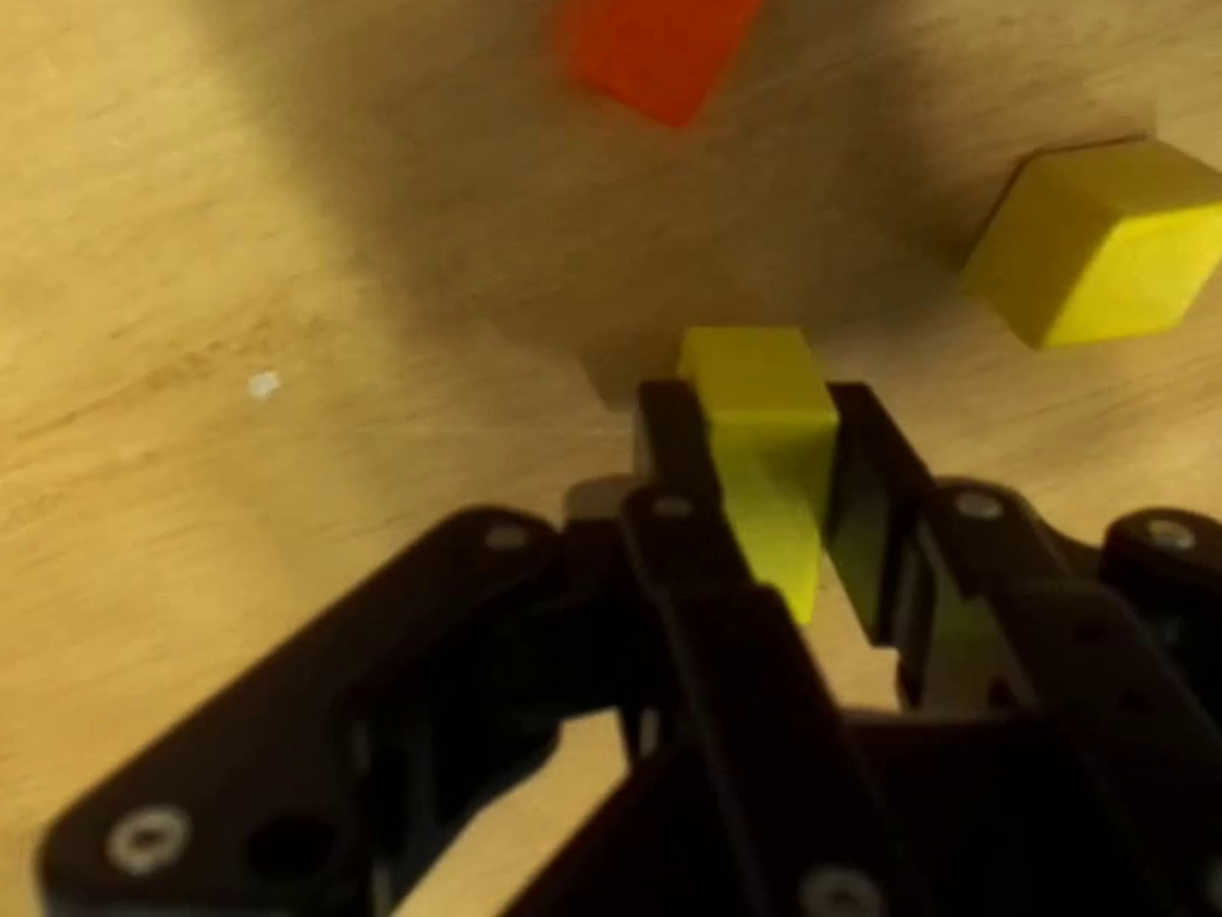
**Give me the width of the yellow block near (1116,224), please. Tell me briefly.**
I'd say 3 cm.

